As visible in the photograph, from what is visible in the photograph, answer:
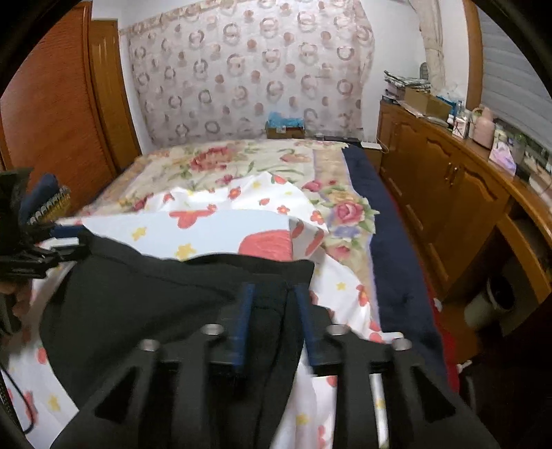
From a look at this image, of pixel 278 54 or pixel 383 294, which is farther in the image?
pixel 278 54

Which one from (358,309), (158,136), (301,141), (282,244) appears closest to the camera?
(282,244)

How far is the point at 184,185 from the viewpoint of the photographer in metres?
0.846

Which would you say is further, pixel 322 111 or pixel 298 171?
pixel 322 111

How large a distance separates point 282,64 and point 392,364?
1843mm

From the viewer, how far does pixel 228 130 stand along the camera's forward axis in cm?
169.9

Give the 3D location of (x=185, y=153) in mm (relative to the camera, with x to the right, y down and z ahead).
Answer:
(-525, -483, 1126)

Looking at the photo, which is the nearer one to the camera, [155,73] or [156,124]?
[155,73]

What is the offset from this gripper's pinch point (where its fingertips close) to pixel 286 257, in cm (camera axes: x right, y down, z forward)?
(1.0, -1.7, 6.9)

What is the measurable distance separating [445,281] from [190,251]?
110.8 centimetres

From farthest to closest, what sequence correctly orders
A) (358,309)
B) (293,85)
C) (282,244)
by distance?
1. (293,85)
2. (358,309)
3. (282,244)

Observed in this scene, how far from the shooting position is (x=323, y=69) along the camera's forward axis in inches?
50.16

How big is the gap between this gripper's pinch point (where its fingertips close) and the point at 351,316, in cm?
28.5

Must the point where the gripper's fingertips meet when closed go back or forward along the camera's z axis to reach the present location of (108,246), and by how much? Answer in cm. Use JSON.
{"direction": "forward", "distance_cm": 4.4}

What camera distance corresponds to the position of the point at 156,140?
69.09 inches

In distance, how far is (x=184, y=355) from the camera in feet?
0.210

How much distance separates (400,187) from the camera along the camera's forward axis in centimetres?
130.3

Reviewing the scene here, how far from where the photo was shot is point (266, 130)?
154.8 cm

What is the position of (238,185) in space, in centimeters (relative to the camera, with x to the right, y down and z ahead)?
(-12.6, -17.4, 72.8)

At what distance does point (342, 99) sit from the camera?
1418 mm

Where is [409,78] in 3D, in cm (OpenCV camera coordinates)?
(101.2, -117.4, 105.0)

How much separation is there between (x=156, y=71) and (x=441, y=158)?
7.249 ft

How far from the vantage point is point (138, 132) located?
1648mm

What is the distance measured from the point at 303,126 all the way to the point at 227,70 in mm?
790

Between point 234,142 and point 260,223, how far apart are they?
1.078 metres

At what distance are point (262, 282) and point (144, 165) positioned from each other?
123.3 centimetres

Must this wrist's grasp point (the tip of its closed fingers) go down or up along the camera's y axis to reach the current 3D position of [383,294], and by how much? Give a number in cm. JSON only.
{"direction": "down", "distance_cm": 8.7}
